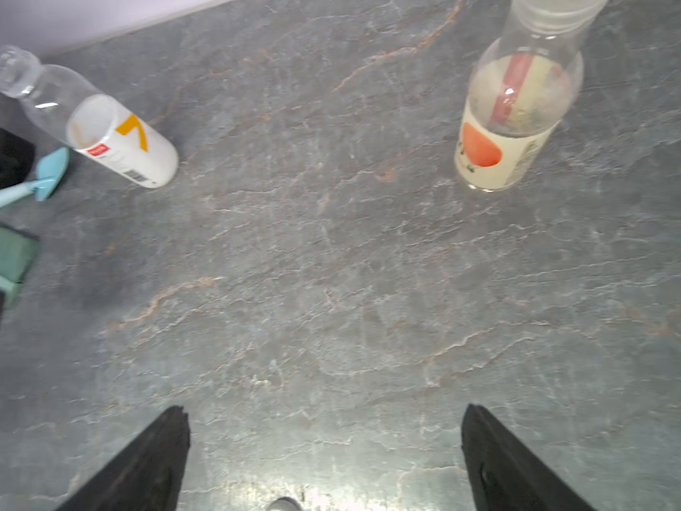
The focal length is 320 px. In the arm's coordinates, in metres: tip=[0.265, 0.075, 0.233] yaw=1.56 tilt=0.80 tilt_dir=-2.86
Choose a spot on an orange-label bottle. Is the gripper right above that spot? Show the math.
Orange-label bottle: pixel (506, 125)
Spot straight below the gripper: (389, 374)
Gap right in the image ~ 0.093 m
Gap up in the image ~ 0.154 m
Image right, in the arm's axes = (cos(yaw), sin(yaw)) = (cos(1.56), sin(1.56)) = (0.011, 1.000)
Image up, in the arm's axes = (-sin(yaw), cos(yaw)) = (-1.000, 0.011)
Move = gap right * image right + gap up * image up = 0.093 * (0.011, 1.000) + 0.154 * (-1.000, 0.011) = (-0.153, 0.095) m
Goal = tip + move = (0.265, 0.075) + (-0.153, 0.095) = (0.112, 0.170) m
Length of the move = sqrt((-0.153)**2 + 0.095**2) = 0.180 m
Lined up (within 0.02 m)? 0.180 >= 0.02, so no
